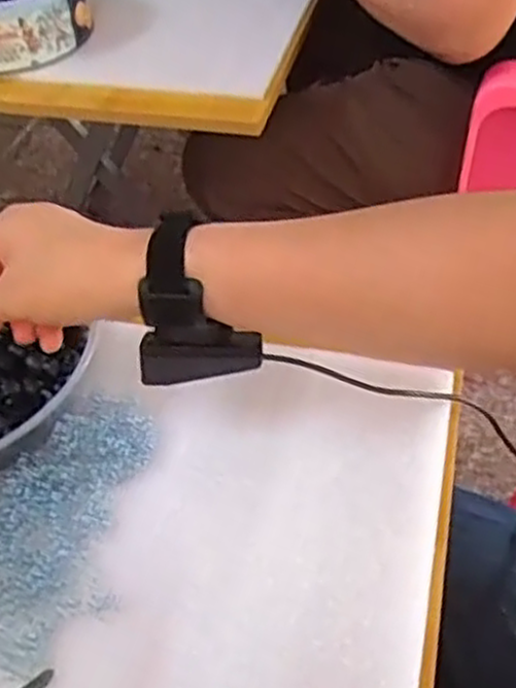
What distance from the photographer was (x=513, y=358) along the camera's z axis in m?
0.378

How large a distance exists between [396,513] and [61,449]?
200 mm

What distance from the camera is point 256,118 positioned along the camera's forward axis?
2.485 feet

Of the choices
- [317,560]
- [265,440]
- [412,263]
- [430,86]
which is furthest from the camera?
[430,86]

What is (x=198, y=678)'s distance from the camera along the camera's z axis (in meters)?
0.389

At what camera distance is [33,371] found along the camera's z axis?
0.485 meters

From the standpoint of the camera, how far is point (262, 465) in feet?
1.546

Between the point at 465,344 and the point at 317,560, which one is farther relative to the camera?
the point at 317,560

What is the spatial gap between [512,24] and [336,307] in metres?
0.471

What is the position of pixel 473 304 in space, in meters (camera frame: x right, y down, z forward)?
(0.100, -0.019, 0.370)

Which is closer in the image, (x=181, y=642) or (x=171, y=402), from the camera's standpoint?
(x=181, y=642)

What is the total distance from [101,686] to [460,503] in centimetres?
25.3

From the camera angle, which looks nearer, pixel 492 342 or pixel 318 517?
pixel 492 342

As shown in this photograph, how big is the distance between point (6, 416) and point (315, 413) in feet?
0.604

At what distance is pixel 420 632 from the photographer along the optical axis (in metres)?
0.402

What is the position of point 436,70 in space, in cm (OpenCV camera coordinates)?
(18.1, -27.8, 79.7)

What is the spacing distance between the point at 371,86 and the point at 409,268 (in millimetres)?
526

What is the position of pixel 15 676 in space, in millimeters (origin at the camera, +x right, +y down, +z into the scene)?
(-119, 163, 393)

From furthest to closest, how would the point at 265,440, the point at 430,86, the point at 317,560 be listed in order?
the point at 430,86 > the point at 265,440 > the point at 317,560

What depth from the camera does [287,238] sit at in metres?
0.395

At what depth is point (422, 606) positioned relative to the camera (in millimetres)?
413

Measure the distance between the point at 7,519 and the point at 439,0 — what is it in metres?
0.578

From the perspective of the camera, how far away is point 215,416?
0.491m
